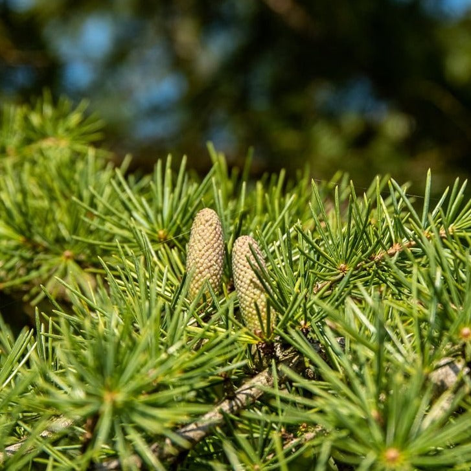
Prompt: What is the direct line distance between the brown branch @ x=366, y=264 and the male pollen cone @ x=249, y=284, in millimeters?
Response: 60 mm

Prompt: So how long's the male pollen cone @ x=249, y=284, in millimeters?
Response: 39 mm

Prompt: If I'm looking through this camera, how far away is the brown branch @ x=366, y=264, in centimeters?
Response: 42.0 cm

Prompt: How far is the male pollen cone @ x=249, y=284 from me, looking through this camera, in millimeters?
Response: 392 mm

